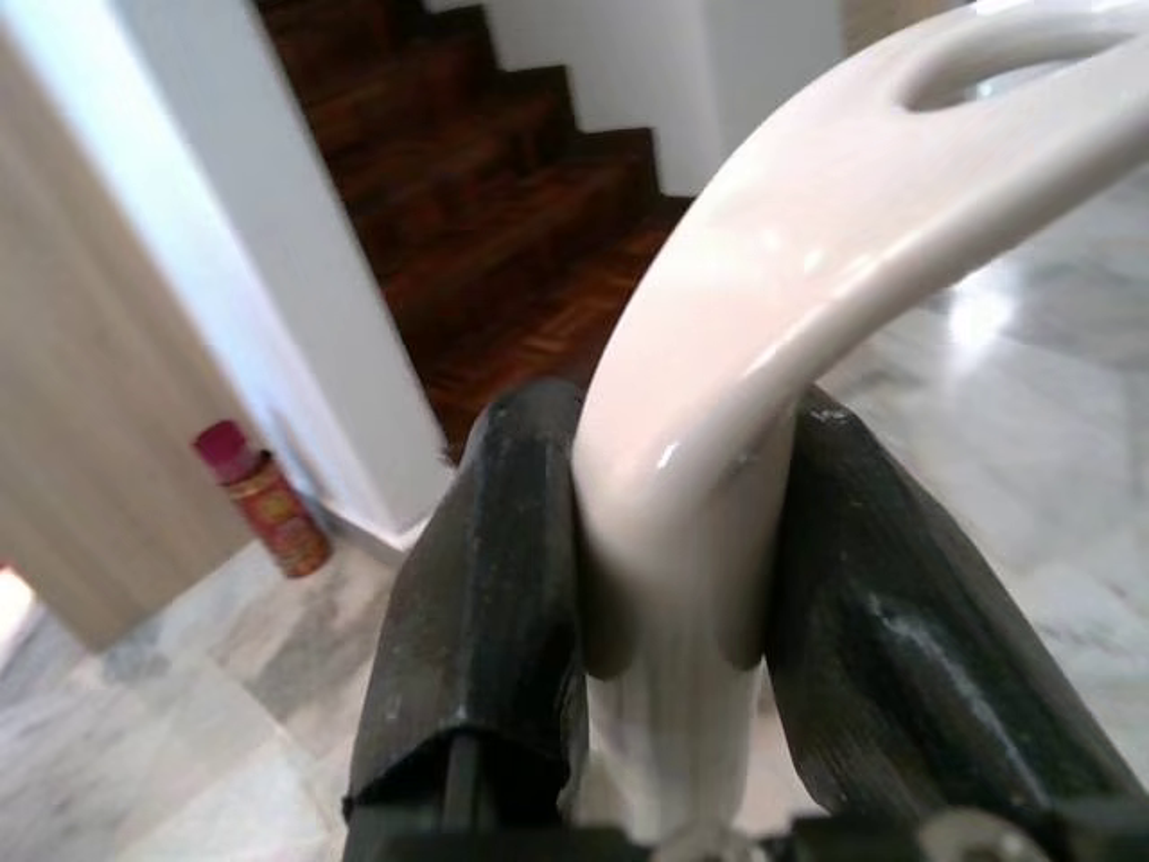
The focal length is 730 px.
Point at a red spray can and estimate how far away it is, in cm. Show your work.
Pixel: (266, 494)
Edges: (240, 514), (288, 479)
Span in pixels = sqrt((288 - 240)^2 + (514 - 479)^2) = 59 px
Actual span: about 9.6 cm
Distance from the camera = focal length * actual span / span in pixels = 730 * 9.6 / 59 = 118.8 cm
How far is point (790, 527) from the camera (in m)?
0.066
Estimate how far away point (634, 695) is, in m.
0.078
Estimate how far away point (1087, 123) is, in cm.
7.8
